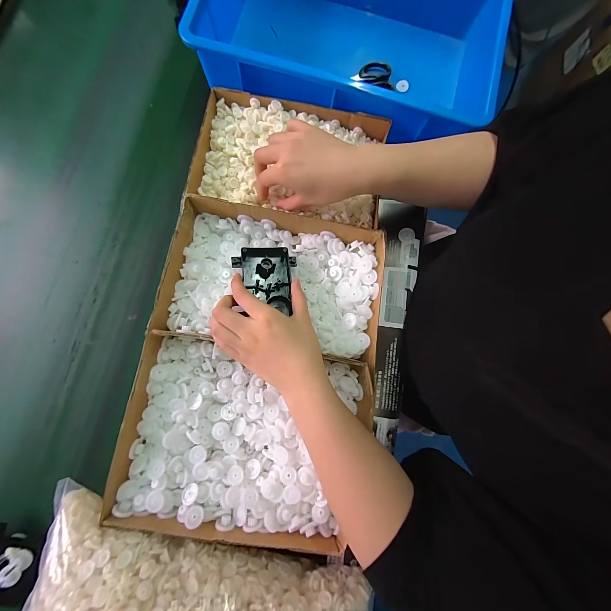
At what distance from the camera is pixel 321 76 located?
33.4cm

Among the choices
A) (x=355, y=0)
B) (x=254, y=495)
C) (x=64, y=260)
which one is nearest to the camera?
(x=254, y=495)

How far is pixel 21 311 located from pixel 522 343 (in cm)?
67.6

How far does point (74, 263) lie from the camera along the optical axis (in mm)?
373

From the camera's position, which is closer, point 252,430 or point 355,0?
point 252,430

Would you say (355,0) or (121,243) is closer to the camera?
(121,243)

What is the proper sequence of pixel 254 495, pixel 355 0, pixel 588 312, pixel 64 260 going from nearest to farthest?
pixel 254 495 → pixel 588 312 → pixel 64 260 → pixel 355 0

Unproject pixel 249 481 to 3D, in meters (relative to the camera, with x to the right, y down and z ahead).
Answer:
(-0.067, 0.208, 0.315)

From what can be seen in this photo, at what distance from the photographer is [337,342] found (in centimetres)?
32.8

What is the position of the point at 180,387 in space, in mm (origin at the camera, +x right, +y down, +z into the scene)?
(-151, 99, 323)

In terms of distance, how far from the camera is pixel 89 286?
36.8 centimetres

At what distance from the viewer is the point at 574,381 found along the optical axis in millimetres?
328

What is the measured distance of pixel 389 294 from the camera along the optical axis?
0.39m

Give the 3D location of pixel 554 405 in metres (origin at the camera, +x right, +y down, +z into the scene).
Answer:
(0.302, 0.121, 0.324)

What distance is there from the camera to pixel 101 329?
357mm

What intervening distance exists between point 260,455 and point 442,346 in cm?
30.2

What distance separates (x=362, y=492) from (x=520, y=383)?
261 millimetres

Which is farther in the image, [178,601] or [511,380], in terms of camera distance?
[511,380]

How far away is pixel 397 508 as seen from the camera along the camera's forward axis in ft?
0.79

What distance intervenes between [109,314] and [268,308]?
0.24m

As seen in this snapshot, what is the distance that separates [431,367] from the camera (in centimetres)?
40.1

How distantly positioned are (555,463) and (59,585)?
49.6cm

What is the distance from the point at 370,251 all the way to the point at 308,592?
38.5 cm
